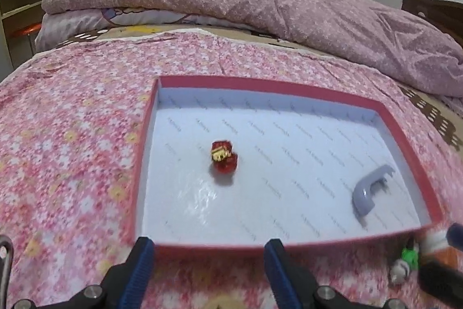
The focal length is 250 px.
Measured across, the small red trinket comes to 0.8 inches.
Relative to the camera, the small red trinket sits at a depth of 7.7 inches.
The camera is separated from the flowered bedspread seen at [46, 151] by 8.0 inches.
